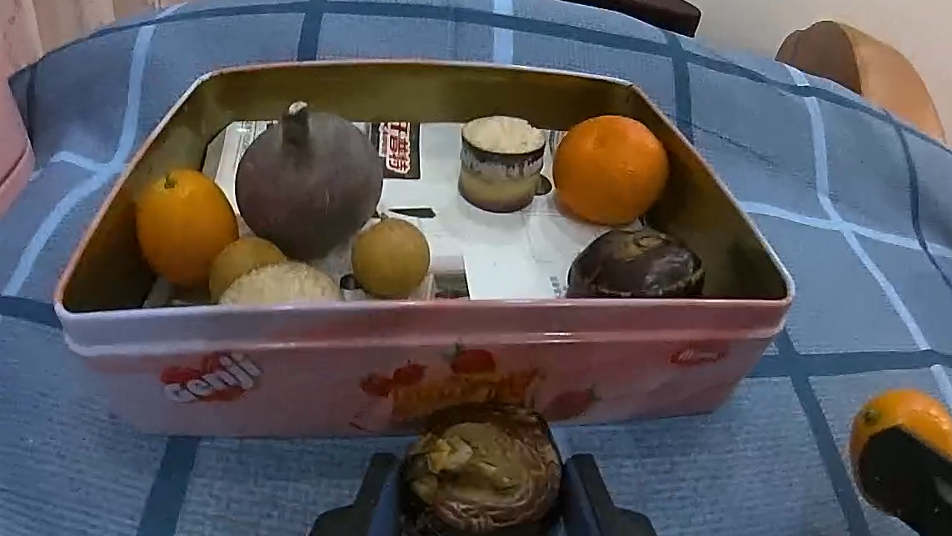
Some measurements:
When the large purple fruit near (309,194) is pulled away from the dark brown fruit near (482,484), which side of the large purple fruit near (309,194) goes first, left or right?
left

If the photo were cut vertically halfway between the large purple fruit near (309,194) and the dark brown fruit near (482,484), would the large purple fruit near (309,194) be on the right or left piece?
left

